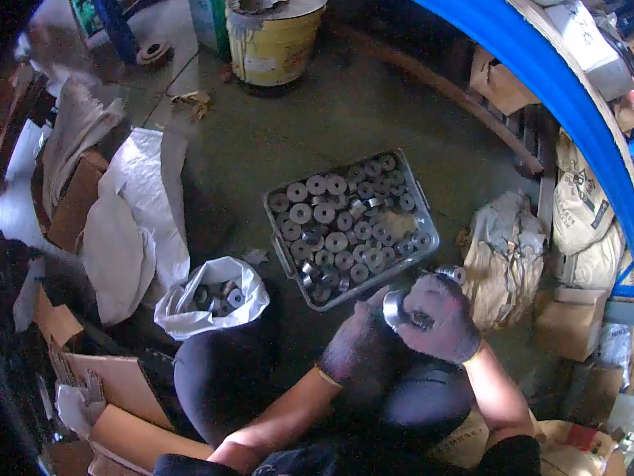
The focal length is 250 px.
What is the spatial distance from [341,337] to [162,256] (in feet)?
1.616

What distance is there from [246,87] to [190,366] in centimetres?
74.3

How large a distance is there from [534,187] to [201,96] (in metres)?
1.361

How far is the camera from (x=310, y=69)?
26.02 inches

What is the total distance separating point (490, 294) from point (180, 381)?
0.859 meters

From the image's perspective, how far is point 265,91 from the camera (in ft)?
2.172

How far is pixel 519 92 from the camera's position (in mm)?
514

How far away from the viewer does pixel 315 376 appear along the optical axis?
0.306 metres

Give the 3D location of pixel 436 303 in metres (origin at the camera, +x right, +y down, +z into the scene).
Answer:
(0.140, 0.079, 0.269)

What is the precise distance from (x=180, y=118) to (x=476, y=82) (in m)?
0.963

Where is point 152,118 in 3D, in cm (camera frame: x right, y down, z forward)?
(-56.5, -38.4, 63.8)

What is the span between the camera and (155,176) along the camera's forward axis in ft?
1.965

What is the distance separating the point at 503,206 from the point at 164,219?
1.080 m

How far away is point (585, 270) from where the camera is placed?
0.720 m

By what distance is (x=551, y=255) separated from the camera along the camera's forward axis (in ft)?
2.769

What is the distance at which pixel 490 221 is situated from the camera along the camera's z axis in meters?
0.709

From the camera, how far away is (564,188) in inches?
26.31

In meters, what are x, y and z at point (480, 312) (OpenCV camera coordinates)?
(0.536, 0.254, 0.686)
